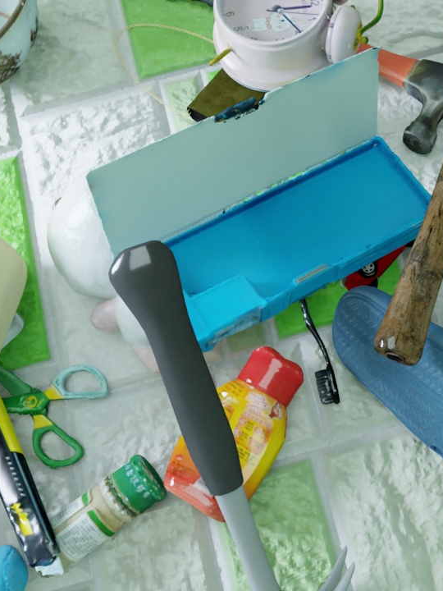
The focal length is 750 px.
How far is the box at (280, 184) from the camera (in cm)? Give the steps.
Endpoints: (102, 225), (378, 101)
Physical size ~ 22.0 cm
Size in the image = sqrt((378 - 102)**2 + (225 - 101)**2) = 303 px
Distance = focal length * physical size / size in the image = 750 * 22.0 / 303 = 54.5 cm
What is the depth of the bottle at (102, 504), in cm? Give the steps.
Endpoints: (57, 543), (156, 471)
Physical size ~ 9.4 cm
Size in the image = sqrt((156 - 57)**2 + (543 - 471)**2) = 122 px
Distance = focal length * physical size / size in the image = 750 * 9.4 / 122 = 57.8 cm
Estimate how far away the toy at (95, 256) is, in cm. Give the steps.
Endpoints: (80, 176), (156, 373)
Physical size ~ 17.3 cm
Size in the image = sqrt((156 - 80)**2 + (373 - 176)**2) = 211 px
Distance = focal length * physical size / size in the image = 750 * 17.3 / 211 = 61.5 cm
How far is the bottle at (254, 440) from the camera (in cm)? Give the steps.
Endpoints: (285, 358), (191, 505)
Physical size ~ 13.6 cm
Size in the image = sqrt((285 - 191)**2 + (505 - 358)**2) = 174 px
Distance = focal length * physical size / size in the image = 750 * 13.6 / 174 = 58.6 cm
